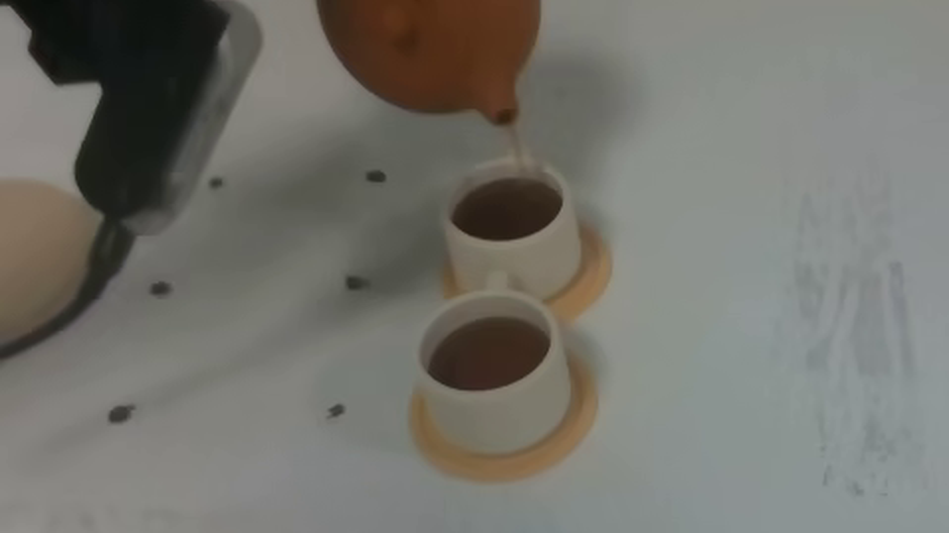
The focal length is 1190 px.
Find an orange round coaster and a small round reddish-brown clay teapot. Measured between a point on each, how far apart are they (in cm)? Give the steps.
Orange round coaster: at (482, 468), depth ≈ 44.8 cm
Small round reddish-brown clay teapot: at (428, 2), depth ≈ 37.4 cm
Difference in the image plane ≈ 14.9 cm
Depth difference = 44.8 - 37.4 = 7.4 cm
Distance = sqrt(difference in the image plane^2 + depth difference^2) = sqrt(14.9^2 + 7.4^2) = 16.6 cm
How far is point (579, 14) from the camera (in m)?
0.651
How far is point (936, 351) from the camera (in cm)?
46.9
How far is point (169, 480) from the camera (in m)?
0.463
